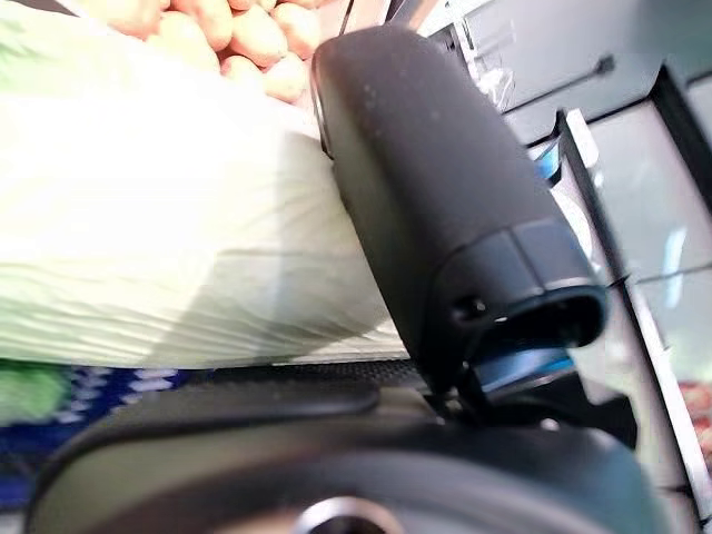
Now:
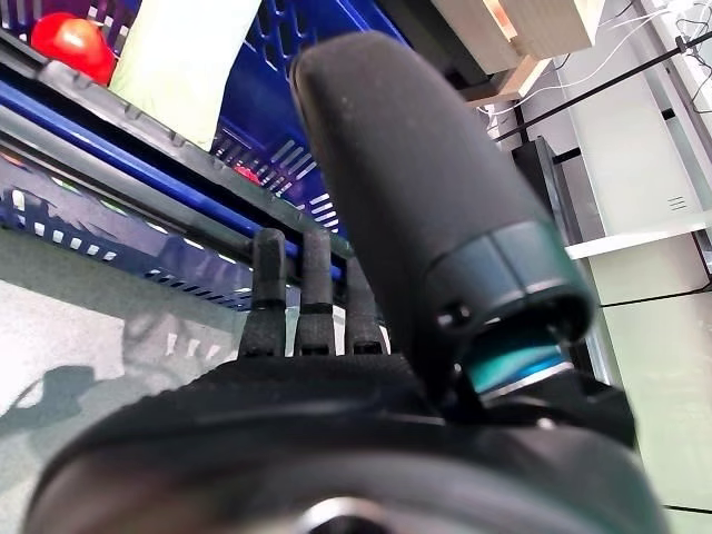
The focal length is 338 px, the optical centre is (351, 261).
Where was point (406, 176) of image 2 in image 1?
moved
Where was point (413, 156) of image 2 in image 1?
moved
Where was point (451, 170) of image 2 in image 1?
moved
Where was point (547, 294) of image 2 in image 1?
on the gripper
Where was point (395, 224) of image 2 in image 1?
on the gripper
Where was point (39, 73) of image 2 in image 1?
out of view
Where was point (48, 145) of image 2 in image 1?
out of view
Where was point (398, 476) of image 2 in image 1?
on the gripper
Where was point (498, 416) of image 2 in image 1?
on the gripper
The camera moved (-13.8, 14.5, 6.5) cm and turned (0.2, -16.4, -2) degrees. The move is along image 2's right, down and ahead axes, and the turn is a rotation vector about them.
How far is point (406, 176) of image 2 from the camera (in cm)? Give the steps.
In image 1: it moved, so can't triangulate
Depth by eye ≈ 5.5 cm
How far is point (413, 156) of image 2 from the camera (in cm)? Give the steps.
In image 1: it moved, so can't triangulate
Depth by eye ≈ 5.6 cm
